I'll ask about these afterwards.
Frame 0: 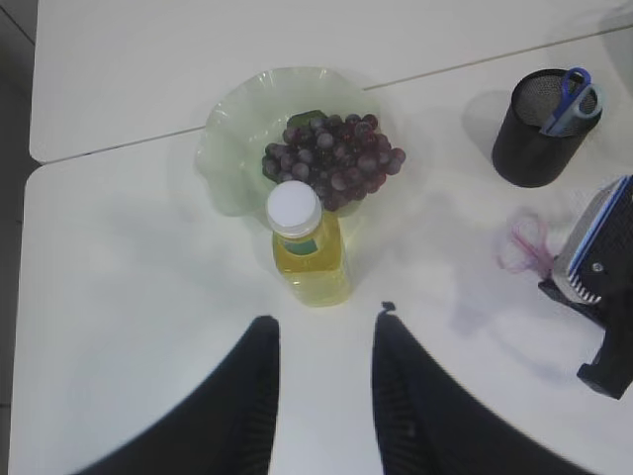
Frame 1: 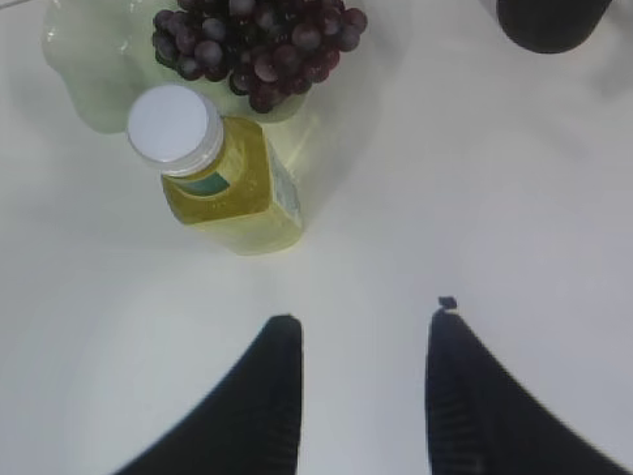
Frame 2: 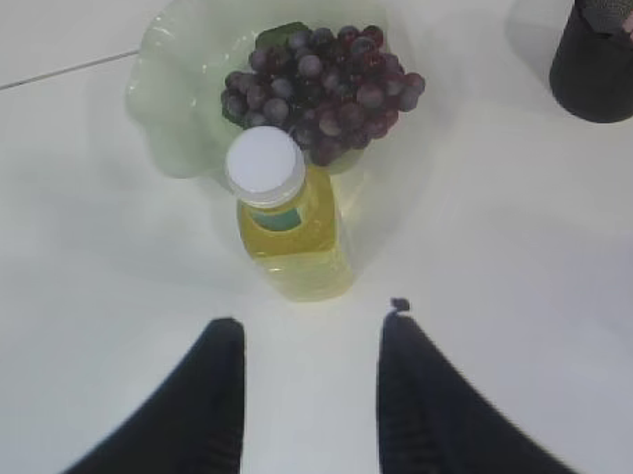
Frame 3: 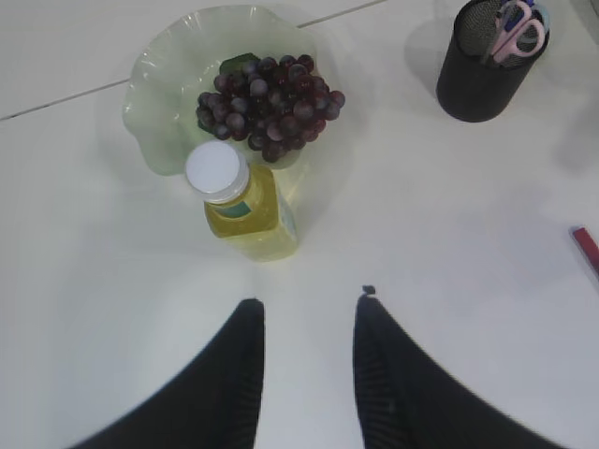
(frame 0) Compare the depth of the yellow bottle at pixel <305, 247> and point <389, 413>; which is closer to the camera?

point <389, 413>

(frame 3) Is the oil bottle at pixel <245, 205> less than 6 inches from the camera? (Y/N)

N

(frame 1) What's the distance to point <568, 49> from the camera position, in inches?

18.9 inches

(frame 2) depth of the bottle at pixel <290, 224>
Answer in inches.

15.4 inches

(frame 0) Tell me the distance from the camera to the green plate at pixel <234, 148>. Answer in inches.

23.8 inches

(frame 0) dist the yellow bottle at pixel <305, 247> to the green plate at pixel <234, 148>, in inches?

10.1 inches

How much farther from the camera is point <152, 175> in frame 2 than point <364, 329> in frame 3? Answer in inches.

19.1 inches

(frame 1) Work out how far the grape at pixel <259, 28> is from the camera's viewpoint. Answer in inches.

17.5 inches

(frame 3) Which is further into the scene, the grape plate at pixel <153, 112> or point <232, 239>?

the grape plate at pixel <153, 112>

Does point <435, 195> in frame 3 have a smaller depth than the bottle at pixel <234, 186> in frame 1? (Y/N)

N

